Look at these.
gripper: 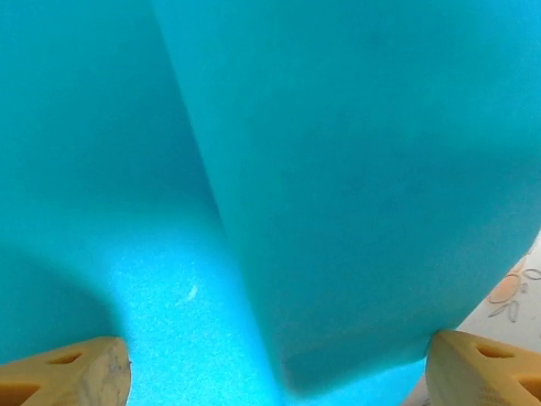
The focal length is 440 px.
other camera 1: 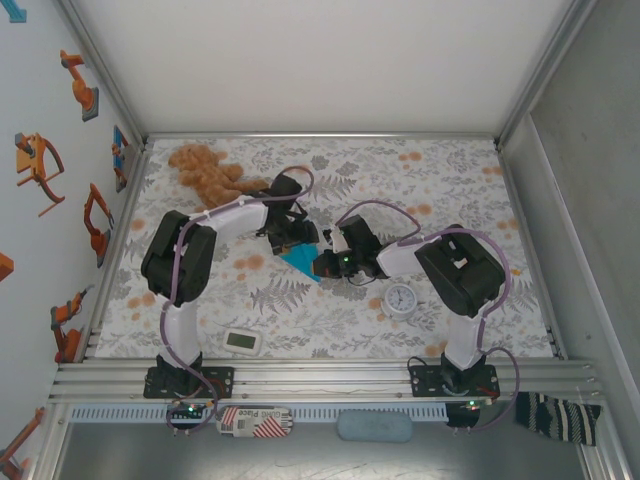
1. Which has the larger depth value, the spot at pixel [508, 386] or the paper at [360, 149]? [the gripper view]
the paper at [360, 149]
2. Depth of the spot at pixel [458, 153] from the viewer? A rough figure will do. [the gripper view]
4 inches
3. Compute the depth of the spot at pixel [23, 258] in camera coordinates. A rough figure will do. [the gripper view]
3 inches
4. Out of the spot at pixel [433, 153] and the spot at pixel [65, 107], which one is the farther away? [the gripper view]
the spot at pixel [433, 153]
